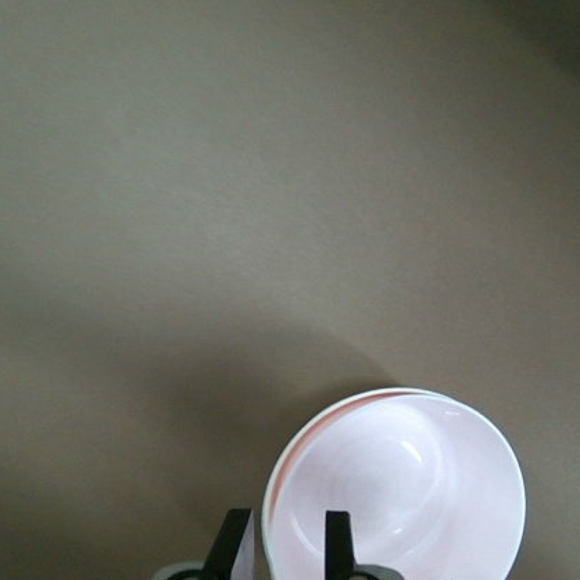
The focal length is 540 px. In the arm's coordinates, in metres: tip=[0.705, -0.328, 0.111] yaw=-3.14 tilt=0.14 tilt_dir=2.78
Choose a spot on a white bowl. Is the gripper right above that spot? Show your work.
White bowl: pixel (423, 472)
Where the gripper would land: (276, 456)
Offset right in the image: about 0.070 m
Offset up in the image: about -0.016 m
Image right, in the arm's axes = (cos(yaw), sin(yaw)) = (cos(-3.14), sin(-3.14)) = (-1.000, -0.002)
Image up, in the arm's axes = (-sin(yaw), cos(yaw)) = (0.002, -1.000)
Move = offset right * image right + offset up * image up = 0.070 * (-1.000, -0.002) + (-0.016) * (0.002, -1.000) = (-0.070, 0.016) m
Goal = tip + move = (0.705, -0.328) + (-0.070, 0.016) = (0.635, -0.312) m
Length of the move = sqrt((-0.070)^2 + 0.016^2) = 0.072 m
Lined up (within 0.02 m)? 0.072 >= 0.02, so no
